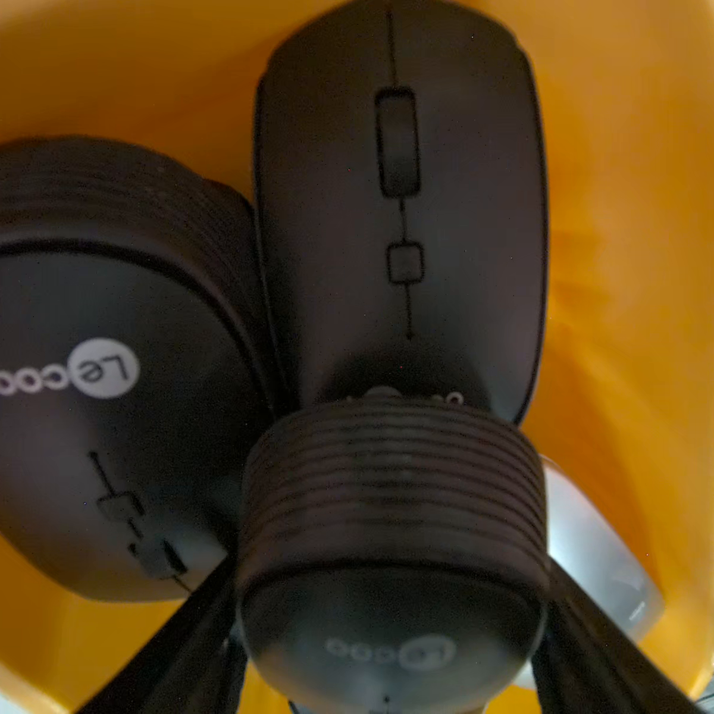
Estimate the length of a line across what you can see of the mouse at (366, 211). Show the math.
Physical size ≈ 5.7 cm
Edge pixels: (257, 211), (547, 211)
Size in pixels = 547 − 257 = 290 px
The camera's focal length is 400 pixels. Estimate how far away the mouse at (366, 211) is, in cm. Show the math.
Depth = focal length × physical size ÷ size in pixels = 400 × 5.7 ÷ 290 = 7.9 cm
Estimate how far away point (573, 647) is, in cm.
7.0
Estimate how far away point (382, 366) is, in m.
0.08
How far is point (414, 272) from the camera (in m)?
0.08
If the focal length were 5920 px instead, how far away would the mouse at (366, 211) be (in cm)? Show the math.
Depth = focal length × physical size ÷ size in pixels = 5920 × 5.7 ÷ 290 = 116.4 cm
